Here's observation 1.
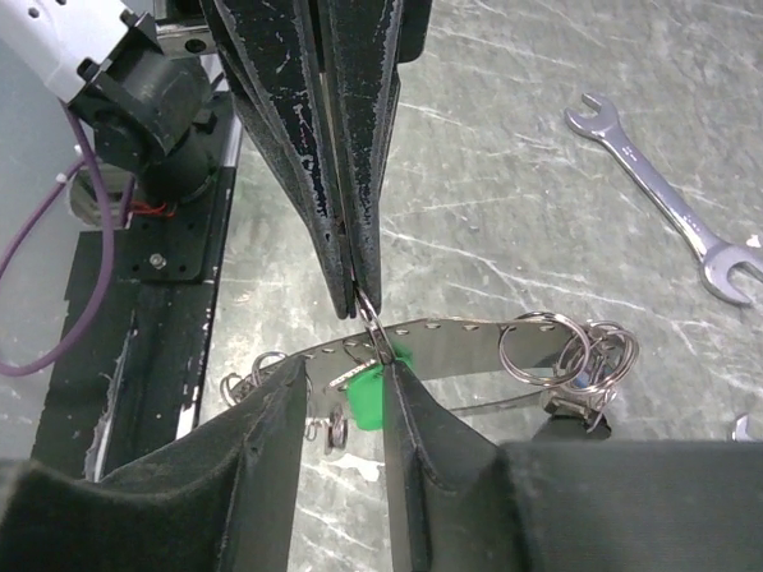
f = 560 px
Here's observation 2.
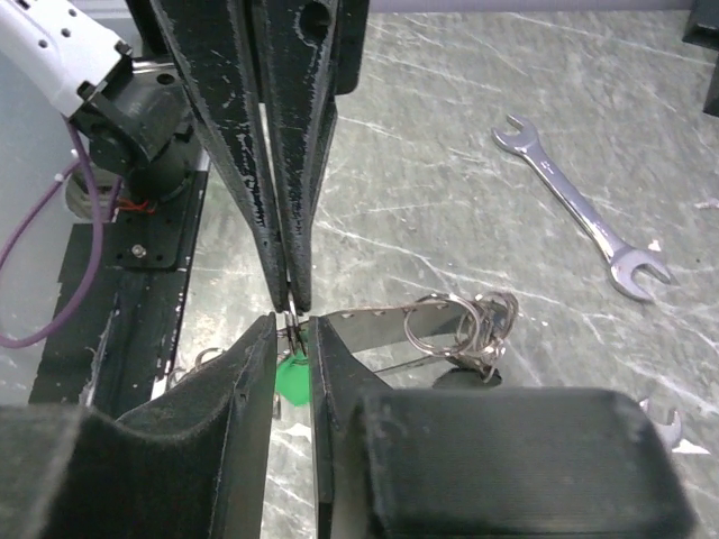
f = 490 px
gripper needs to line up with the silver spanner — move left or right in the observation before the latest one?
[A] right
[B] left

A

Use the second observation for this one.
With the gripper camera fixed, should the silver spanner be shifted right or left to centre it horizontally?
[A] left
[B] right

A

